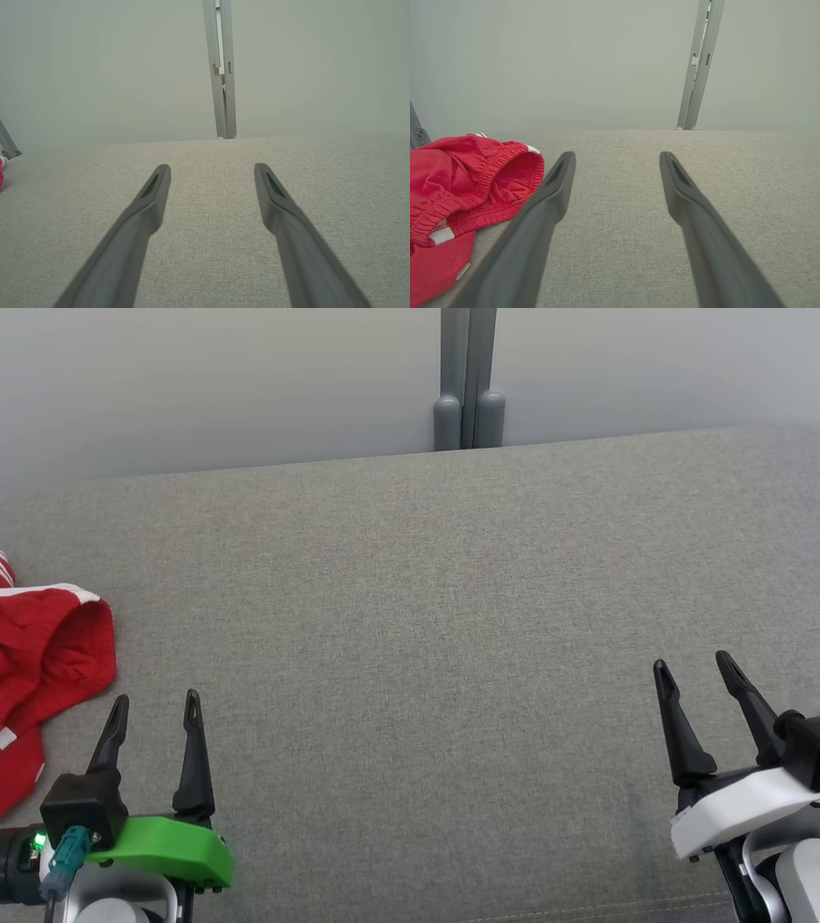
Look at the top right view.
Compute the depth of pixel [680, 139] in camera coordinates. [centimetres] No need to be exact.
44 cm

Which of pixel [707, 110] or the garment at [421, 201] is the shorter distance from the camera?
the garment at [421, 201]

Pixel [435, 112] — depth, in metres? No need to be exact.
0.73 m

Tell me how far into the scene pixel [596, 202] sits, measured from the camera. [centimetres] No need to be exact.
28 cm

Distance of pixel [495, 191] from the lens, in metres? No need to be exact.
0.26 m

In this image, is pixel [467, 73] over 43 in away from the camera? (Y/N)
N

